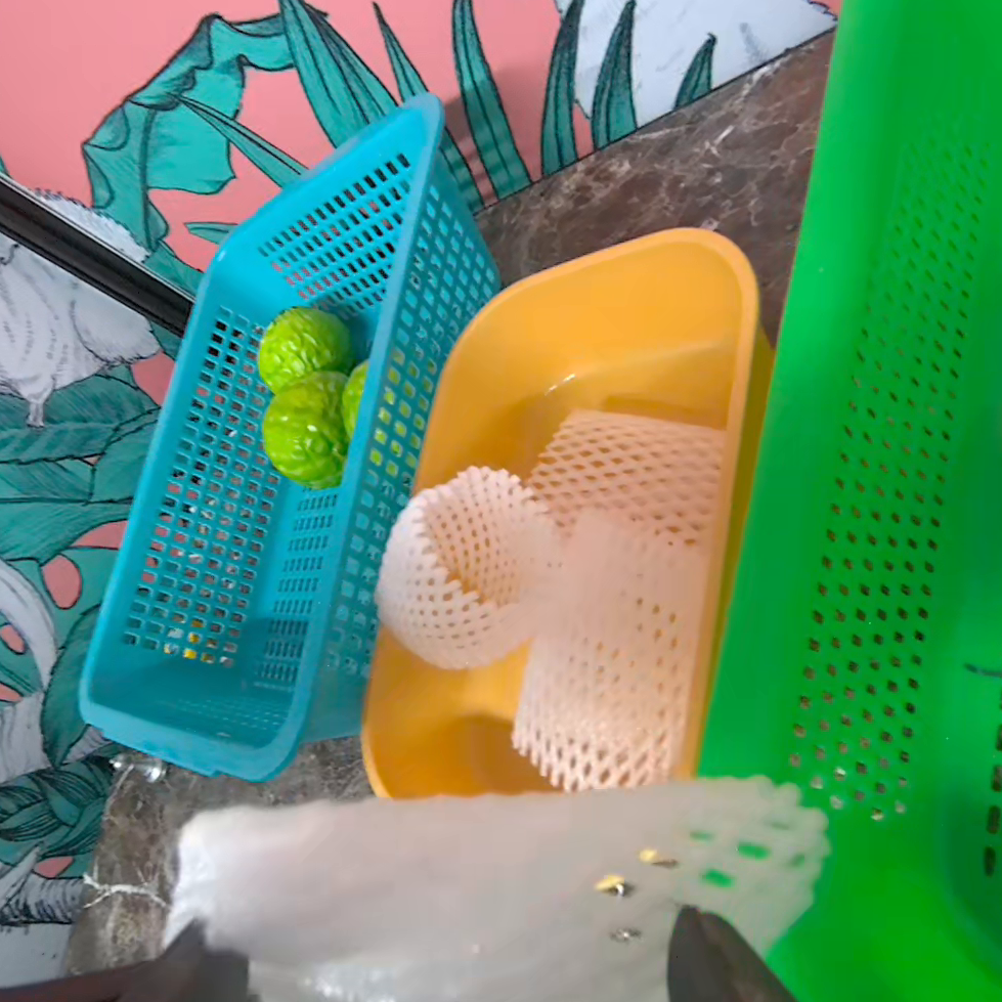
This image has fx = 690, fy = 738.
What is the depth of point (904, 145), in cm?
20.5
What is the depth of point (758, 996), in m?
0.07
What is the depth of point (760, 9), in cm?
36.9
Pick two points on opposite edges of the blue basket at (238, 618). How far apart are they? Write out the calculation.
Real size ≈ 35.7 cm
Edge pixels: (196, 771), (407, 102)
Size in the image = √((407 − 196)² + (771 − 102)²) = 701 px
